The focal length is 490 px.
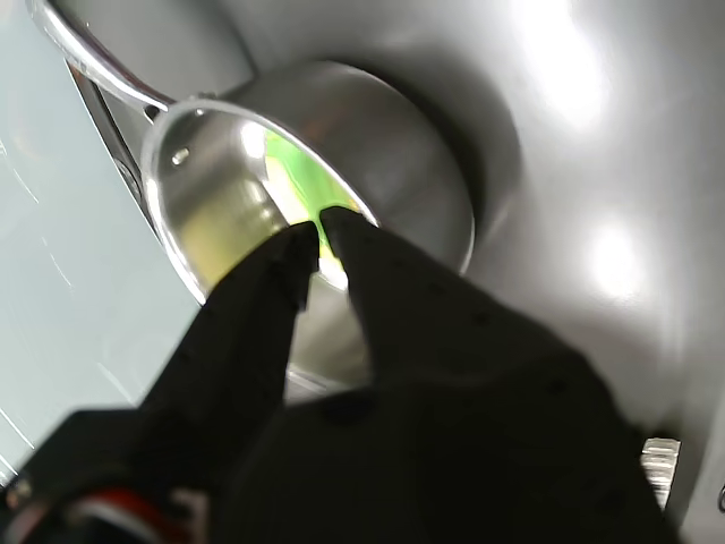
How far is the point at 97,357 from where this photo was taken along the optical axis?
52.2 centimetres

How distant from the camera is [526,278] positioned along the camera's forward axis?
302 mm

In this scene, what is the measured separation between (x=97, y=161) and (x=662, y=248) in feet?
1.878

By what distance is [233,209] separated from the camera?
37.3 centimetres

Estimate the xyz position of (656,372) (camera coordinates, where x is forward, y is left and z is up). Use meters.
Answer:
(0.275, -0.211, -0.067)

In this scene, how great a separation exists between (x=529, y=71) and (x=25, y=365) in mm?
583

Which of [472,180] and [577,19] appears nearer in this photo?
[577,19]

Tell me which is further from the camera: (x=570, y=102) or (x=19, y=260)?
(x=19, y=260)

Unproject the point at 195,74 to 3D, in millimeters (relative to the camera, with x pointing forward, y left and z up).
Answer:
(357, 127, 165)

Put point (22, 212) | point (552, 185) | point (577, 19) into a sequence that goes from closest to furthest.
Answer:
1. point (577, 19)
2. point (552, 185)
3. point (22, 212)

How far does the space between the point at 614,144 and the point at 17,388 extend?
0.628 m

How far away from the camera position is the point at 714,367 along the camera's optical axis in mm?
240

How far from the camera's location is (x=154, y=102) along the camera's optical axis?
27.5cm

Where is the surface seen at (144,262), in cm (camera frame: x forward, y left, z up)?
(55.7, 25.3, 1.6)

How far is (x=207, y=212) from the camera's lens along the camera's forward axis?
1.178 feet

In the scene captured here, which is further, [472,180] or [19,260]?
[19,260]

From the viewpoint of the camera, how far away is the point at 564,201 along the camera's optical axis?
0.253m

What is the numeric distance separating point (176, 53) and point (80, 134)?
226 mm

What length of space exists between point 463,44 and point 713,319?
22.0cm

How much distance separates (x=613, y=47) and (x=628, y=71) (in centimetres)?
1.4

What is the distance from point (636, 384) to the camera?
0.957 feet

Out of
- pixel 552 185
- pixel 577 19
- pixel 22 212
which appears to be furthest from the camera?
pixel 22 212

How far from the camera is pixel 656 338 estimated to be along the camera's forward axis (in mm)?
262
